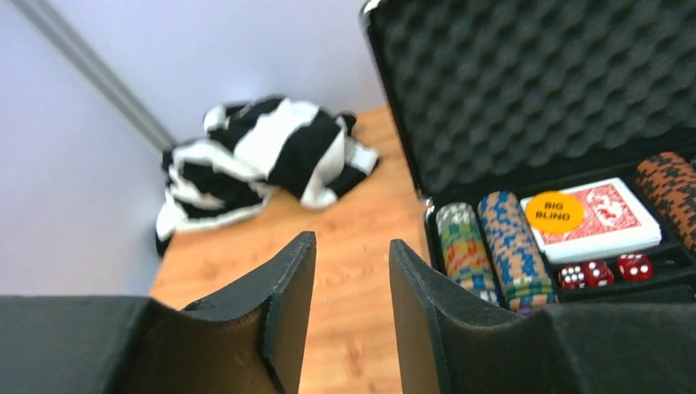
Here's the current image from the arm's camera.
Prompt: distance from point (x=462, y=61) to point (x=239, y=137) (m)?
Response: 0.314 m

Prompt: is the camera less than 0.1 m away from point (x=368, y=19)
Reply YES or NO.
Response: NO

Prompt: From the camera, how far is point (x=462, y=61) (m)?
Response: 0.310 m

Prompt: I need to know: is point (x=217, y=98) over 1.3 m from the camera? Reply YES or NO.
Response: NO

Prompt: Q: distance between point (x=393, y=253) and point (x=368, y=19) (m)?
Response: 0.228 m

Prompt: Please verify whether the lens is less than 0.9 m from point (x=239, y=137). Reply YES or NO.
Response: YES

